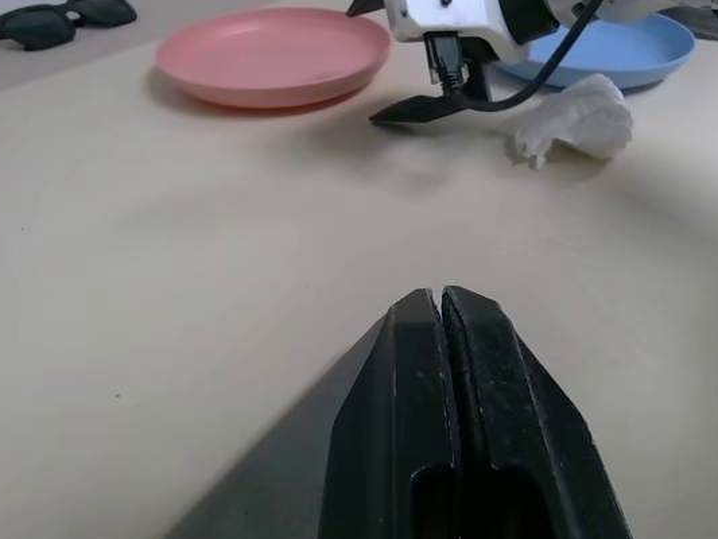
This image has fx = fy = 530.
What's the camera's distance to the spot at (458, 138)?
35.5 centimeters
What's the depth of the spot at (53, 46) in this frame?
52.3 centimeters
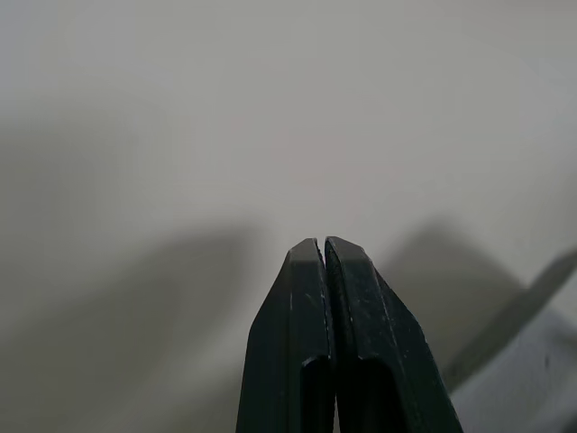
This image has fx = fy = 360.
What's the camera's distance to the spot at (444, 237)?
15.1 centimeters
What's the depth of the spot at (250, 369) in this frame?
5.9 centimeters
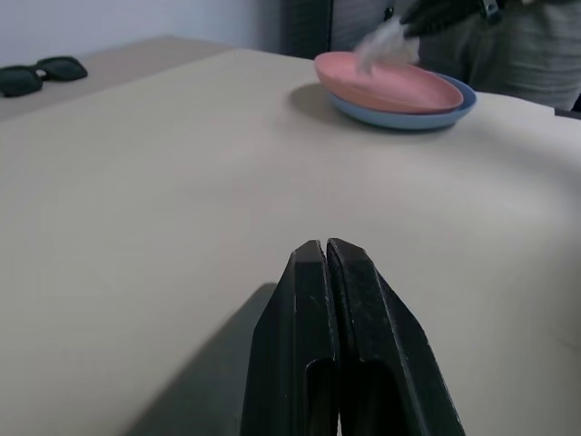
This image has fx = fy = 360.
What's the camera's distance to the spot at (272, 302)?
7.3 centimeters
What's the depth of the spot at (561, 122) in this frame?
45.9 centimeters
